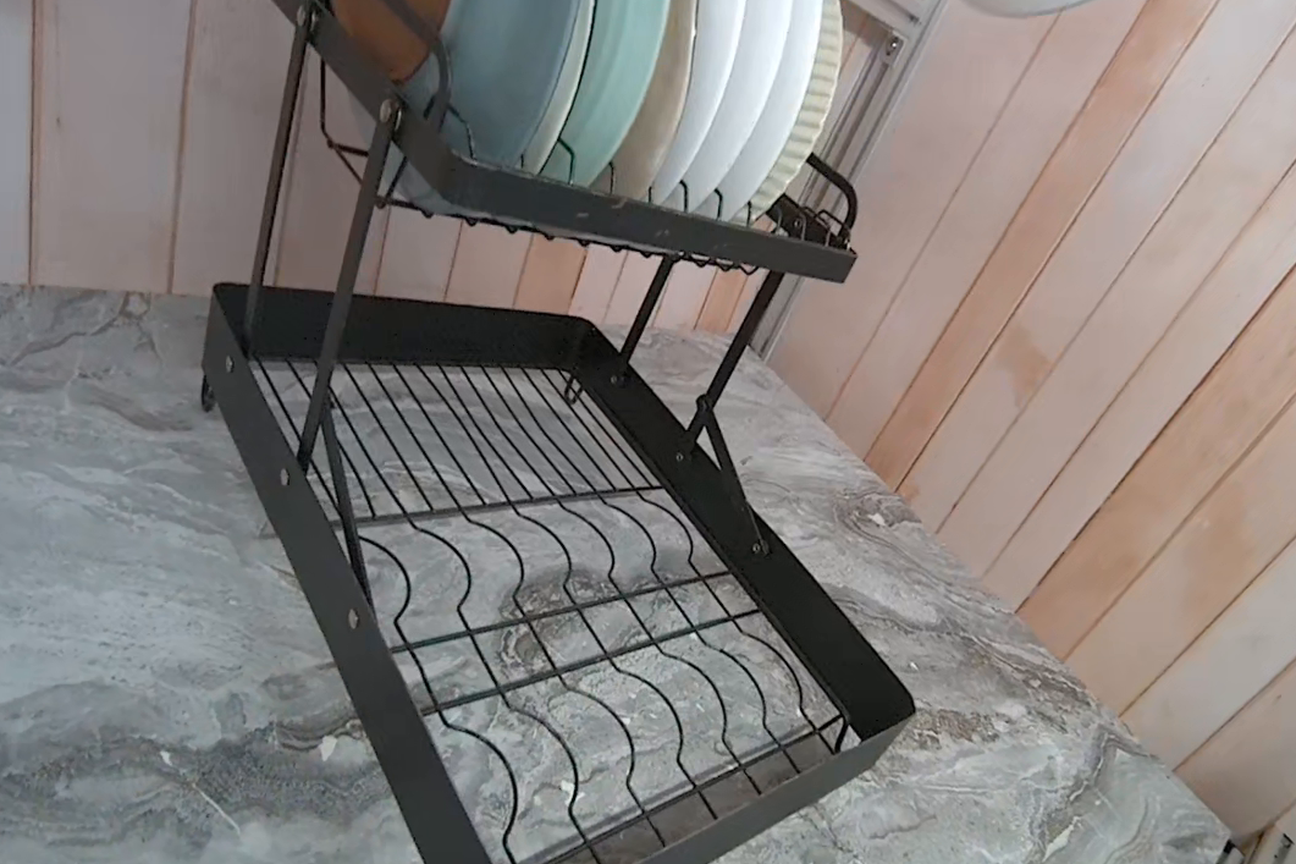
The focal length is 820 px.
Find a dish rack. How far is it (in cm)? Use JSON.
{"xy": [615, 686], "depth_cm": 49.3}
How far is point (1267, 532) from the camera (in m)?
0.727
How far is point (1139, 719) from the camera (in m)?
0.807
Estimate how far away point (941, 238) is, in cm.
89.9
